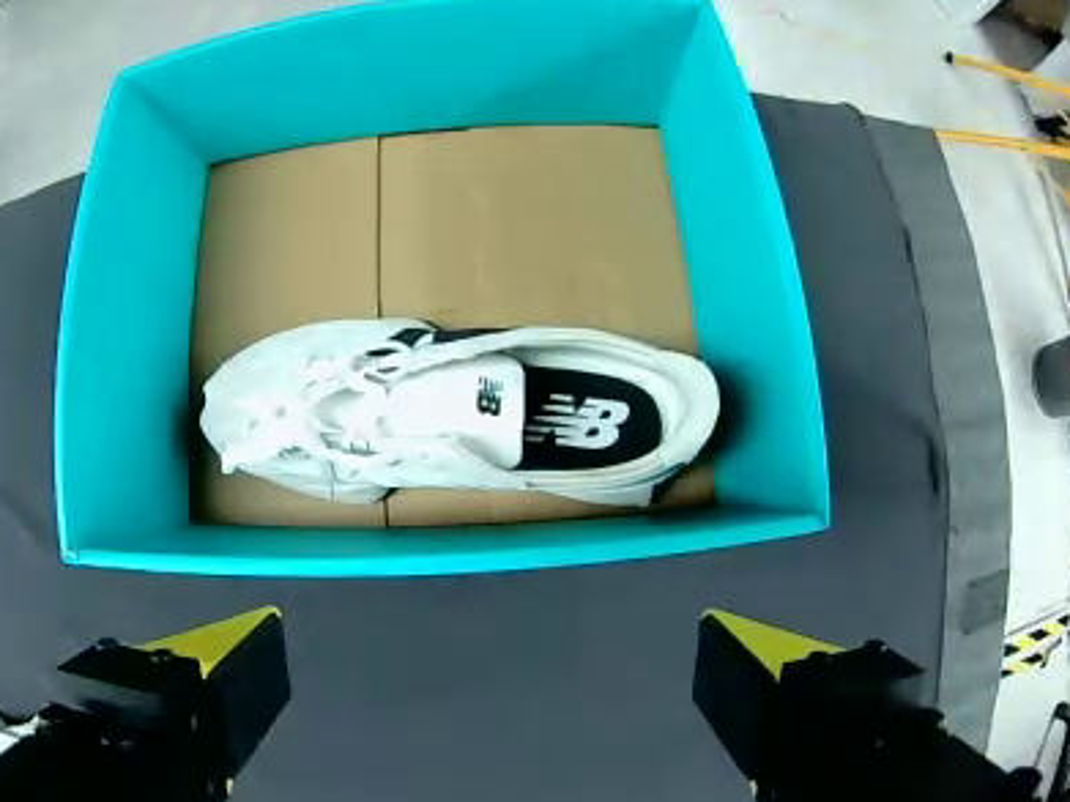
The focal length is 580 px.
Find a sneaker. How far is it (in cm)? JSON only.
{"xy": [332, 409], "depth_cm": 28.3}
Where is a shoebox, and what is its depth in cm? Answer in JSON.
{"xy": [466, 105], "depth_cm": 35.9}
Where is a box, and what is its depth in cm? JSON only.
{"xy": [625, 58], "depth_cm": 31.0}
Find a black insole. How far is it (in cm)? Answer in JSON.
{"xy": [589, 420], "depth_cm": 31.3}
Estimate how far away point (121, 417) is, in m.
0.29
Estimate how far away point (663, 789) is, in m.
0.33
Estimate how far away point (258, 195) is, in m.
0.39
